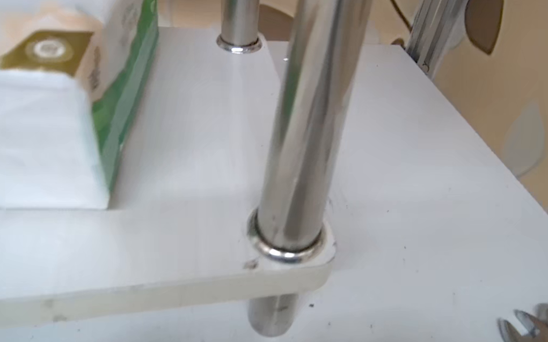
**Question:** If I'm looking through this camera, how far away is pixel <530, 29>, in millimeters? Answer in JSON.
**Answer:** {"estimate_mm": 347}

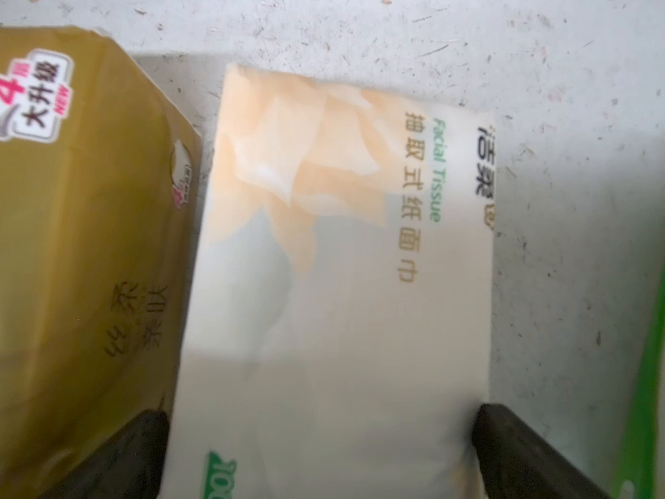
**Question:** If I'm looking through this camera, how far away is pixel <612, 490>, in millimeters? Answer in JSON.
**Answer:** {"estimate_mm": 134}

